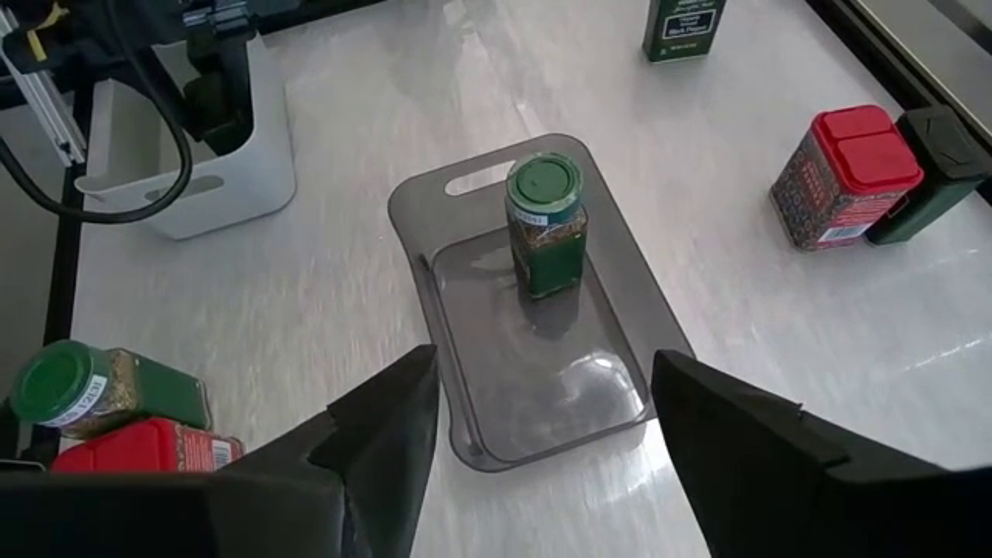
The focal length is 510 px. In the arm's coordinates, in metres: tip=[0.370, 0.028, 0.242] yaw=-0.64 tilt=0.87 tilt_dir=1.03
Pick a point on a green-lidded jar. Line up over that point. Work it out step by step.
Green-lidded jar: pixel (87, 389)
Going straight down, the gripper lands at: (557, 493)
Error right in the image ≈ -0.248 m
Error up in the image ≈ 0.041 m
Image right, in the arm's axes = (cos(yaw), sin(yaw)) = (cos(-0.64), sin(-0.64)) = (0.802, -0.597)
Image up, in the arm's axes = (-sin(yaw), cos(yaw)) = (0.597, 0.802)
Move = error right * image right + error up * image up = -0.248 * (0.802, -0.597) + 0.041 * (0.597, 0.802) = (-0.174, 0.181) m
Goal = tip + move = (0.370, 0.028) + (-0.174, 0.181) = (0.196, 0.209) m
Distance to move = sqrt((-0.174)^2 + 0.181^2) = 0.251 m
Lined up before moving (within 0.02 m)? 0.251 >= 0.02, so no
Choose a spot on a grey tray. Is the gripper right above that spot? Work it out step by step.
Grey tray: pixel (543, 361)
Going straight down, the gripper lands at: (557, 493)
Error right in the image ≈ -0.006 m
Error up in the image ≈ 0.087 m
Image right, in the arm's axes = (cos(yaw), sin(yaw)) = (cos(-0.64), sin(-0.64)) = (0.802, -0.597)
Image up, in the arm's axes = (-sin(yaw), cos(yaw)) = (0.597, 0.802)
Move = error right * image right + error up * image up = -0.006 * (0.802, -0.597) + 0.087 * (0.597, 0.802) = (0.047, 0.073) m
Goal = tip + move = (0.370, 0.028) + (0.047, 0.073) = (0.417, 0.101) m
Distance to move = sqrt(0.047^2 + 0.073^2) = 0.087 m
Lined up (within 0.02 m)? 0.087 >= 0.02, so no
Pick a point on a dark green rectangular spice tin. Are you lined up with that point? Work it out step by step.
Dark green rectangular spice tin: pixel (676, 31)
Going straight down, the gripper lands at: (557, 493)
Error right in the image ≈ 0.125 m
Error up in the image ≈ 0.373 m
Image right, in the arm's axes = (cos(yaw), sin(yaw)) = (cos(-0.64), sin(-0.64)) = (0.802, -0.597)
Image up, in the arm's axes = (-sin(yaw), cos(yaw)) = (0.597, 0.802)
Move = error right * image right + error up * image up = 0.125 * (0.802, -0.597) + 0.373 * (0.597, 0.802) = (0.323, 0.225) m
Goal = tip + move = (0.370, 0.028) + (0.323, 0.225) = (0.693, 0.253) m
Distance to move = sqrt(0.323^2 + 0.225^2) = 0.394 m
Lined up (within 0.02 m)? 0.394 >= 0.02, so no
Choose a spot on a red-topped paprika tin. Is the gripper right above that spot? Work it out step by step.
Red-topped paprika tin: pixel (853, 171)
Going straight down, the gripper lands at: (557, 493)
Error right in the image ≈ 0.193 m
Error up in the image ≈ 0.175 m
Image right, in the arm's axes = (cos(yaw), sin(yaw)) = (cos(-0.64), sin(-0.64)) = (0.802, -0.597)
Image up, in the arm's axes = (-sin(yaw), cos(yaw)) = (0.597, 0.802)
Move = error right * image right + error up * image up = 0.193 * (0.802, -0.597) + 0.175 * (0.597, 0.802) = (0.259, 0.025) m
Goal = tip + move = (0.370, 0.028) + (0.259, 0.025) = (0.629, 0.053) m
Distance to move = sqrt(0.259^2 + 0.025^2) = 0.260 m
Lined up (within 0.02 m)? 0.260 >= 0.02, so no
